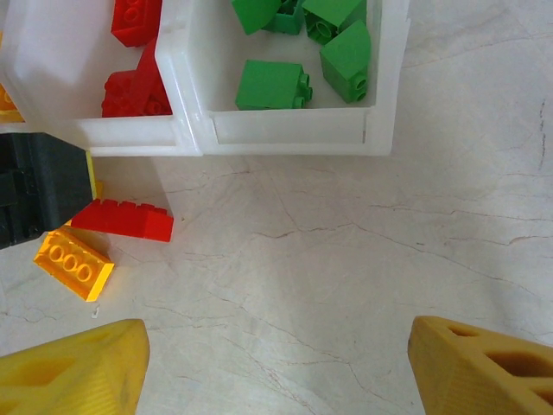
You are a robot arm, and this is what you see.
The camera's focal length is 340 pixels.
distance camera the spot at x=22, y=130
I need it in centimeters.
23.5 cm.
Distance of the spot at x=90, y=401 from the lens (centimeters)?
6.6 cm.
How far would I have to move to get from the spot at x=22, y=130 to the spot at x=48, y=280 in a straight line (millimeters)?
It comes to 121 mm.
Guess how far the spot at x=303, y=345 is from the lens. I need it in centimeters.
Maybe 21.5 cm.
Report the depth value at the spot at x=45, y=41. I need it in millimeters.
234 mm.
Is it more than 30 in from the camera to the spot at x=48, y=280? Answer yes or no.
no
